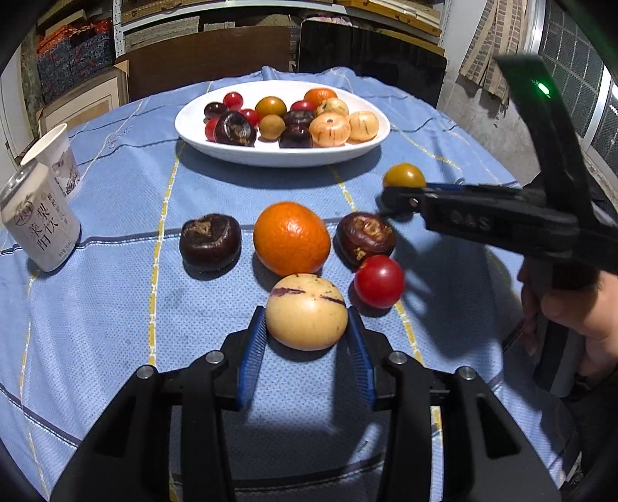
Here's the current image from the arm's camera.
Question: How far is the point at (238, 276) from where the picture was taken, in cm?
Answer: Estimated at 14.6 cm.

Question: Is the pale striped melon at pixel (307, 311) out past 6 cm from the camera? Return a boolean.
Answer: true

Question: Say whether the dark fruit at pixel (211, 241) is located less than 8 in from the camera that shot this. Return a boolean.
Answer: true

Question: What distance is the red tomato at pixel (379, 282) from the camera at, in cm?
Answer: The camera is 12.5 cm from the red tomato at pixel (379, 282).

